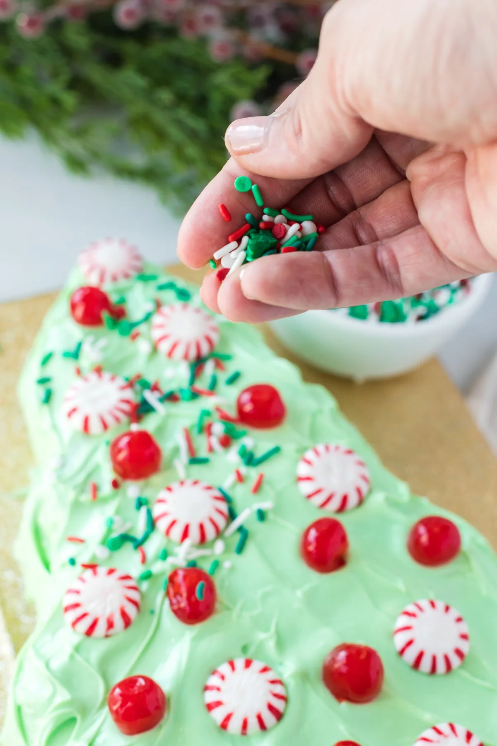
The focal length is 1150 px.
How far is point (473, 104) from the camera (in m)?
0.306
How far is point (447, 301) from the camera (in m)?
0.477
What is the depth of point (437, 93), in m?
0.306
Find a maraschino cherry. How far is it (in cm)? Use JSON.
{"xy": [353, 673], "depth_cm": 34.5}
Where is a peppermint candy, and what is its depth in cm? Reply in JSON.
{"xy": [245, 697], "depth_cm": 34.3}
